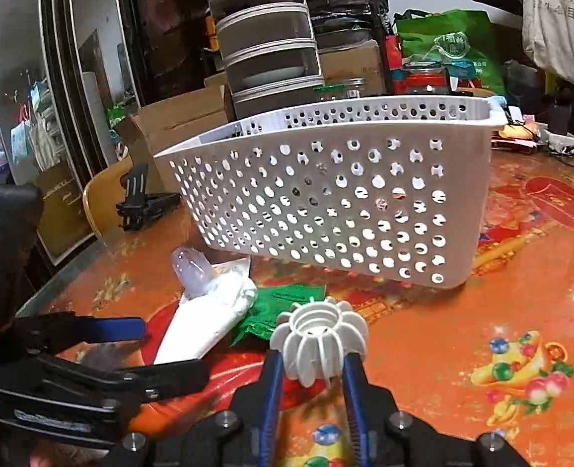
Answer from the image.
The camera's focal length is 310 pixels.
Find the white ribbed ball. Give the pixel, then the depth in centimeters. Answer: (320, 337), 11.6 cm
